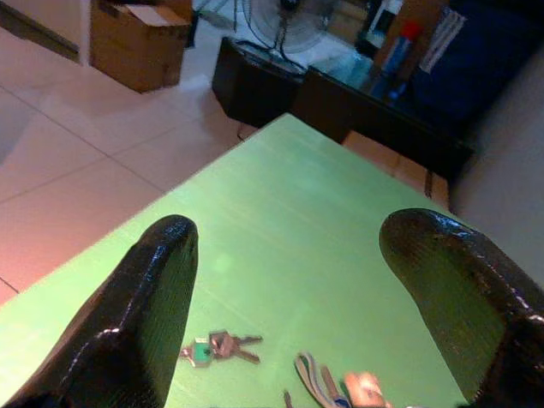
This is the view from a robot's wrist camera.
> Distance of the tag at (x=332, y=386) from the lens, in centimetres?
29.8 centimetres
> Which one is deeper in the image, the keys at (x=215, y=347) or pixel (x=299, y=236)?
Pixel (x=299, y=236)
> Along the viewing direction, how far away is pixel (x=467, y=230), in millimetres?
80 millimetres
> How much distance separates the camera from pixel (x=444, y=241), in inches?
3.1 inches
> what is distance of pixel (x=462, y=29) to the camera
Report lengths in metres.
0.975 metres
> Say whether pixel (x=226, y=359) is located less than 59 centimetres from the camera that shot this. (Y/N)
Y
